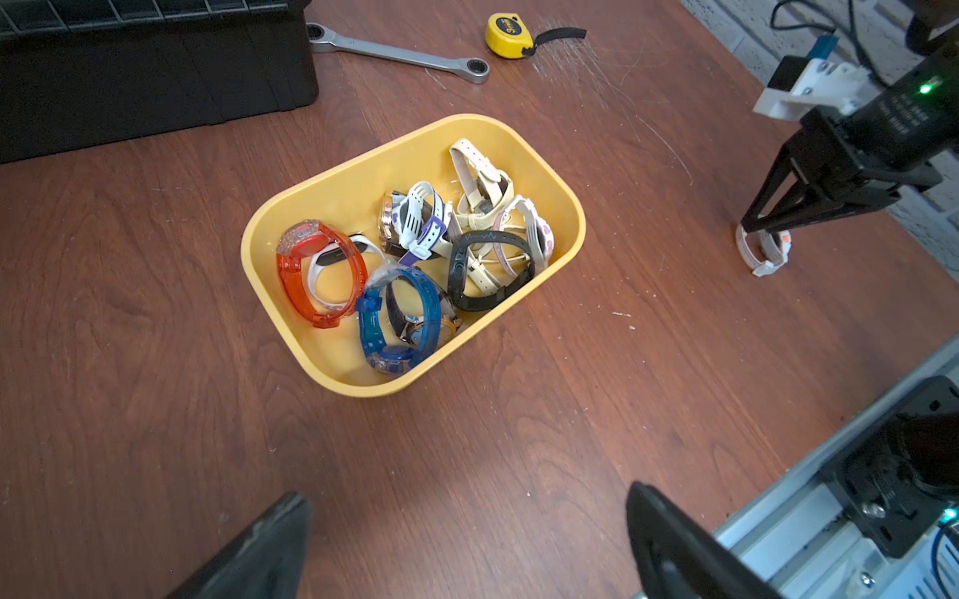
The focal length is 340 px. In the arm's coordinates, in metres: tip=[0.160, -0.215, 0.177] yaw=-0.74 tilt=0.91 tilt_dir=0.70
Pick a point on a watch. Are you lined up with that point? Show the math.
Watch: pixel (307, 235)
Where the gripper would land if lowered vertically: (439, 478)
Gap right in the image ≈ -0.106 m
Gap up in the image ≈ 0.155 m
Image right, in the arm's axes = (cos(yaw), sin(yaw)) = (cos(-0.74), sin(-0.74)) = (0.738, -0.674)
Image up, in the arm's axes = (-sin(yaw), cos(yaw)) = (0.674, 0.738)
Move = gap right · image right + gap up · image up = -0.106 · (0.738, -0.674) + 0.155 · (0.674, 0.738) = (0.026, 0.186) m
Target = tip + move = (0.160, -0.215) + (0.026, 0.186) = (0.186, -0.029) m
Length of the move = √(0.026² + 0.186²) = 0.188 m
Lined up (within 0.02 m)? 0.188 ≥ 0.02, so no
